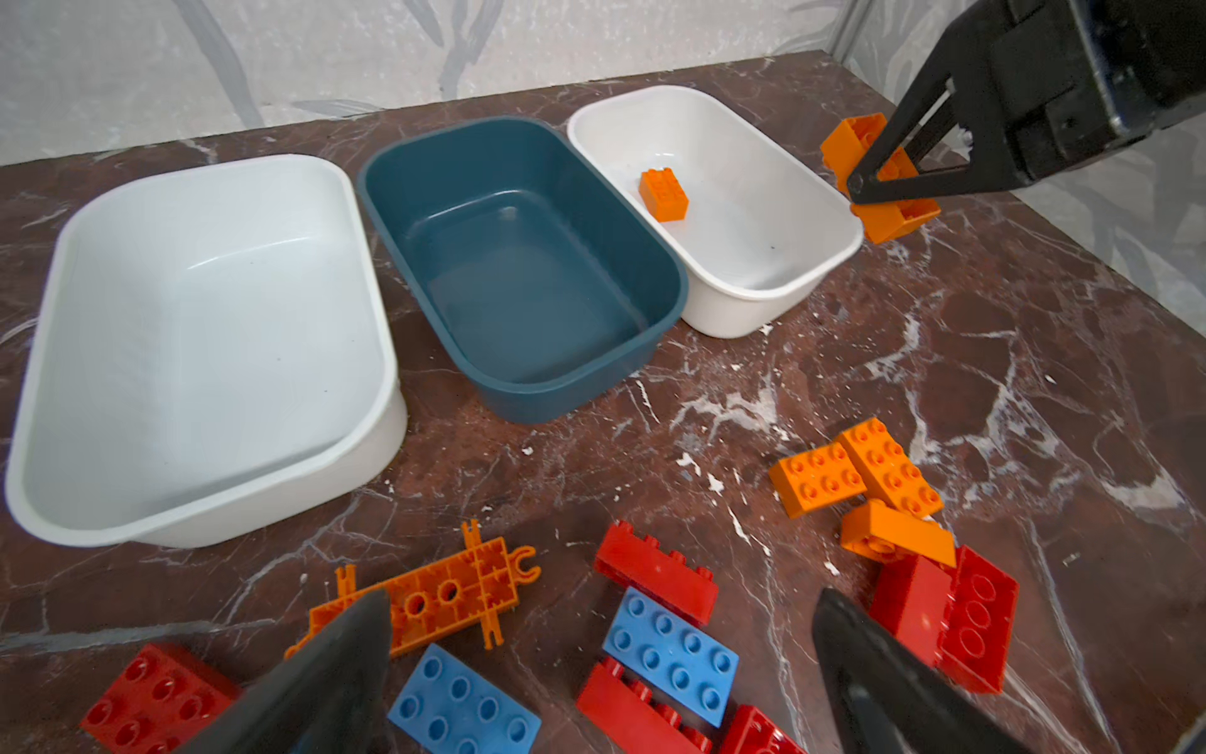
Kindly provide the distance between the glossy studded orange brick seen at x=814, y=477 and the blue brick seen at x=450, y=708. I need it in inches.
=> 9.2in or so.
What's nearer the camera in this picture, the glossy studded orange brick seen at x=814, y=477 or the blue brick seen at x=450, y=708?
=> The blue brick, I think.
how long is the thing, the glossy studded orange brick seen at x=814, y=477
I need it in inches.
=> around 2.1in
